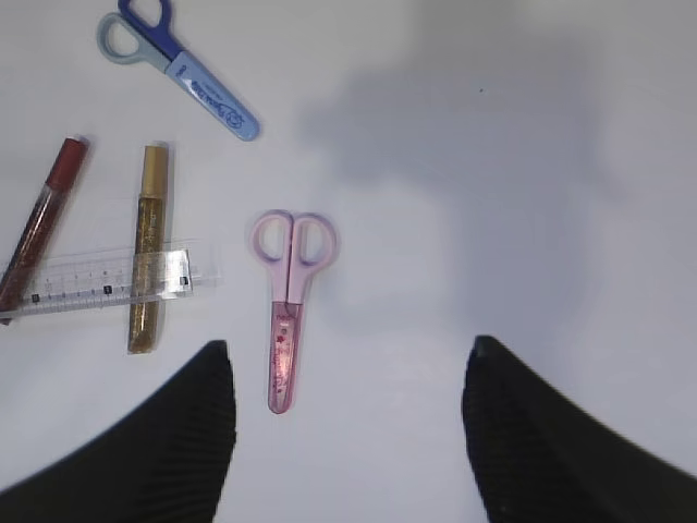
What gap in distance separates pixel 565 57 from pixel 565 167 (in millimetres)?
62

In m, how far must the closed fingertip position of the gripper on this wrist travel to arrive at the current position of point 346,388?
0.217

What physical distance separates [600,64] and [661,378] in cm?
17.8

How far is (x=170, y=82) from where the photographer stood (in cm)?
33.9

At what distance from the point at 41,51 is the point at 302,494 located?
0.329 meters

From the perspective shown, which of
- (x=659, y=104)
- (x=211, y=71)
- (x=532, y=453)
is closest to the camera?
(x=532, y=453)

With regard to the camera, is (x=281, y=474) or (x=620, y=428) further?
(x=281, y=474)

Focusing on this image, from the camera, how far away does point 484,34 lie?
309mm

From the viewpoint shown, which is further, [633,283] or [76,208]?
[76,208]

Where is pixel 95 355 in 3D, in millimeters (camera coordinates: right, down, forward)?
(-167, 75, 353)

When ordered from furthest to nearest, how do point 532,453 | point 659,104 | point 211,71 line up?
1. point 211,71
2. point 659,104
3. point 532,453

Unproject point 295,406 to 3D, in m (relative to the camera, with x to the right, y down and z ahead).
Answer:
(-0.034, 0.103, 0.334)

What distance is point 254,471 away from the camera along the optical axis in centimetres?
33.9

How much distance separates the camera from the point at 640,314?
0.302m

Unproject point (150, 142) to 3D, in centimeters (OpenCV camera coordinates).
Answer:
(-12.7, -6.3, 34.2)

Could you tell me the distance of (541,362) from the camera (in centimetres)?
31.1

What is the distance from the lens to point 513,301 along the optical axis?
1.023 ft

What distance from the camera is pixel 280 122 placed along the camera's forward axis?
329mm

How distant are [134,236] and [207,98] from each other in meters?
0.101

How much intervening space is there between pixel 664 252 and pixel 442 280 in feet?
0.400

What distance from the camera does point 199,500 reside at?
0.095 m

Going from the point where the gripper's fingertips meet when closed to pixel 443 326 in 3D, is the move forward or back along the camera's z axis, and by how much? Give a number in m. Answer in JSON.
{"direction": "forward", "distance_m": 0.197}

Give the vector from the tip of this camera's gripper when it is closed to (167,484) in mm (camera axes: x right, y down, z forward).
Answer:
(-26, 10, -42)

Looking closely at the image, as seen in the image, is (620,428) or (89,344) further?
(89,344)

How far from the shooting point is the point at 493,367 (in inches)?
3.94

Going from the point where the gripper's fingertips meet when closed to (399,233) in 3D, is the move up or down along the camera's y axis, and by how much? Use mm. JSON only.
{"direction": "up", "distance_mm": 30}

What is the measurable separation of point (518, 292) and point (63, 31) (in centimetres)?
33.0
